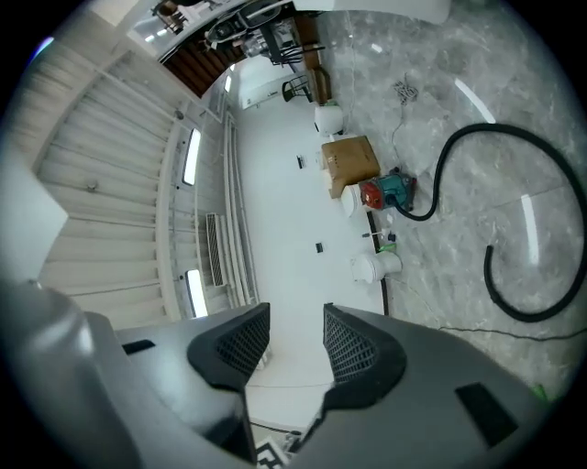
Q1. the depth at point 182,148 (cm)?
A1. Roughly 181.0 centimeters.

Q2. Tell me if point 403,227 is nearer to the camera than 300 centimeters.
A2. Yep.

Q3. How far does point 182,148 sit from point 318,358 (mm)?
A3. Roughly 4690 millimeters.

